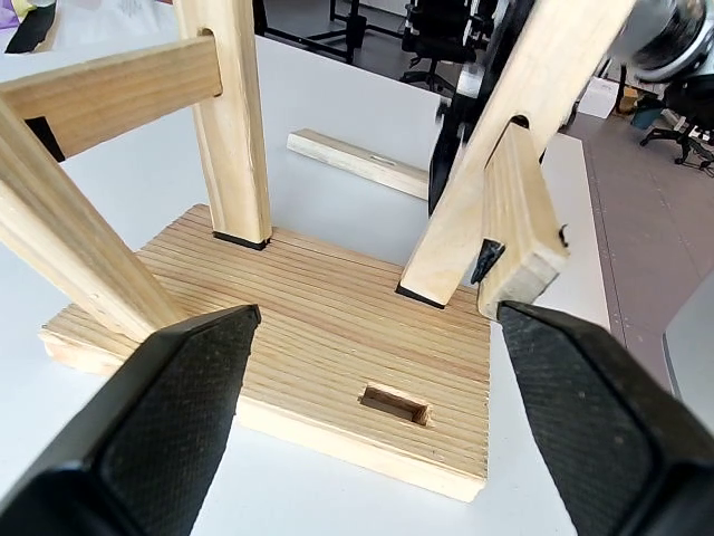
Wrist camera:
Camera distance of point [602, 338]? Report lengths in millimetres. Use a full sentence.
The camera is separated from point [602, 338] by 67 millimetres.
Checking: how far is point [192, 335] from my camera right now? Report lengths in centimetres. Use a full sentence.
From the viewpoint of this photo, point [192, 335] is 7.0 centimetres away.
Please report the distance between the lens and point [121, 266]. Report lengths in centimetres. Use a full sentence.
The depth of point [121, 266] is 13.4 centimetres.
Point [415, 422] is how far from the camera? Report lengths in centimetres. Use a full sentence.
Relative to the camera, point [415, 422] sits at a depth of 17.9 centimetres.
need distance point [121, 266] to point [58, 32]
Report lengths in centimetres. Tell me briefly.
Straight-line distance, point [121, 266] to point [58, 32]: 68.8 centimetres.
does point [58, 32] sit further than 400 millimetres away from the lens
yes
